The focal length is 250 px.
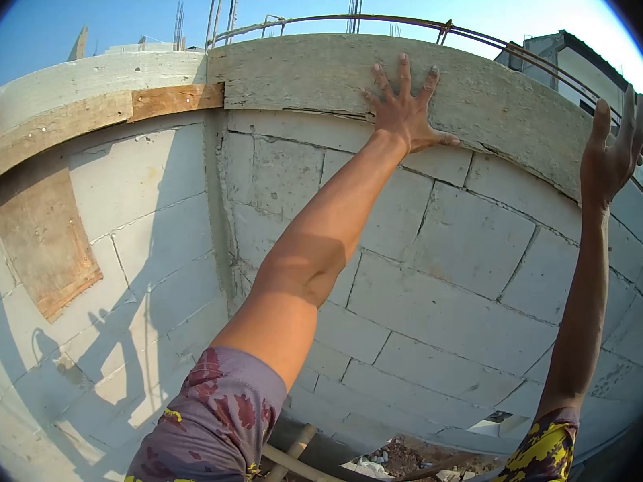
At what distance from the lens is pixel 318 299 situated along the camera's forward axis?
238mm

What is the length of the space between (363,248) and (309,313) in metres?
0.38

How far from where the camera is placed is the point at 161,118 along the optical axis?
1.432 ft

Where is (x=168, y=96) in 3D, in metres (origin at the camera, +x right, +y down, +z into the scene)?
(-0.317, -0.306, 0.380)

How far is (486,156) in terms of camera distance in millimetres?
358

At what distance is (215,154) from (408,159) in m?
0.52

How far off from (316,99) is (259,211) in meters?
0.36

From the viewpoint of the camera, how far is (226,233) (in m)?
0.76

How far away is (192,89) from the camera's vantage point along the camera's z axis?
0.42 metres

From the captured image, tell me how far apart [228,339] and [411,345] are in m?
0.59

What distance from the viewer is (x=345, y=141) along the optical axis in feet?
1.57

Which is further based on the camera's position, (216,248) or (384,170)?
(216,248)

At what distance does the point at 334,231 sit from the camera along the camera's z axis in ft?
0.80

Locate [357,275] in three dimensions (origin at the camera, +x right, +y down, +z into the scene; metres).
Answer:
(0.090, 0.085, 0.605)

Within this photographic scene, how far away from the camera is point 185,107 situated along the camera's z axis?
1.414 feet

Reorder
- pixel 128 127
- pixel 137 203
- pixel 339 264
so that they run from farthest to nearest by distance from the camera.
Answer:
pixel 137 203
pixel 128 127
pixel 339 264

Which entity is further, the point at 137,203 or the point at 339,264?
the point at 137,203

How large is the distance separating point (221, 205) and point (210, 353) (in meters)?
0.62

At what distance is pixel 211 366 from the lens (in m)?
0.15

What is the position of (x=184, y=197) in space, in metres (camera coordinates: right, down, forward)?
(-0.371, -0.119, 0.593)

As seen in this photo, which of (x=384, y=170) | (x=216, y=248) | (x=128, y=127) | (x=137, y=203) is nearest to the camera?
(x=384, y=170)

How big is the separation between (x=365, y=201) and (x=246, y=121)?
0.46m
